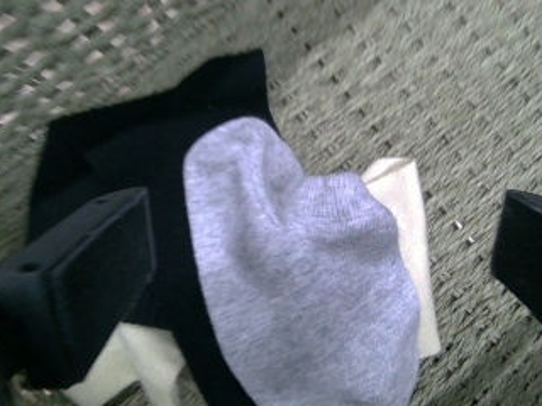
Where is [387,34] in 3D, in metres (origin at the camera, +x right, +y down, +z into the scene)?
(0.059, -0.086, 0.183)

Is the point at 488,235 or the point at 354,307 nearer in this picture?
the point at 354,307

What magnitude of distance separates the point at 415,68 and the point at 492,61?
0.04 metres

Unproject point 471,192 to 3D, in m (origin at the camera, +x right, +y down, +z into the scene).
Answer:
(0.099, -0.005, 0.174)

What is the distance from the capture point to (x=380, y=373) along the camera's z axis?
0.12 metres

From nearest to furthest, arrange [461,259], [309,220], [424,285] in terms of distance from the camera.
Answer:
[309,220]
[424,285]
[461,259]

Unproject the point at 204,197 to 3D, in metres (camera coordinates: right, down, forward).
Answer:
(-0.025, -0.002, 0.141)

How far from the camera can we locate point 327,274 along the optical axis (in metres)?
0.12

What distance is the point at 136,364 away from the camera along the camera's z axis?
5.66 inches

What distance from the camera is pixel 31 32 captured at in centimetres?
12.8

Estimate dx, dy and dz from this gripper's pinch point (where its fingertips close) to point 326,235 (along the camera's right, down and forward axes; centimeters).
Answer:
(0.0, 0.9, 0.9)

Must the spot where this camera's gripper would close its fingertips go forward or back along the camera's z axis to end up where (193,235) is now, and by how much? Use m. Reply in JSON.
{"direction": "forward", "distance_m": 0.028}

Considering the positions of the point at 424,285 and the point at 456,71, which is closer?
the point at 424,285

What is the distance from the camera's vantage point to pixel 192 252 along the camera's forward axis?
0.14 metres

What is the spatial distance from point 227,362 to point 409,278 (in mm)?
71

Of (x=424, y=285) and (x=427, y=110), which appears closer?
(x=424, y=285)

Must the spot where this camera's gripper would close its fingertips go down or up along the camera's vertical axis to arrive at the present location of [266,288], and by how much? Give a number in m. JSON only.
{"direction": "down", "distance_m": 0.027}

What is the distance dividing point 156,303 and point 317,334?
59 millimetres

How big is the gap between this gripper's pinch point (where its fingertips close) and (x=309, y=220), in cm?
1.2

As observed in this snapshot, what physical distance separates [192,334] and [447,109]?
0.516ft

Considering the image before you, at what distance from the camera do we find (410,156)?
177 millimetres

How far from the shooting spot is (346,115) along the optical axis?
17.9 cm

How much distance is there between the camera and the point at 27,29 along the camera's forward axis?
12.6 centimetres

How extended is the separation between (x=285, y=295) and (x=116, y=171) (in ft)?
0.25

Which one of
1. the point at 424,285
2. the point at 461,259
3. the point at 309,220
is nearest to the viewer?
the point at 309,220

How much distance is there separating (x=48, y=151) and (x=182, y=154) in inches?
2.20

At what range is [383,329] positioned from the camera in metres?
0.12
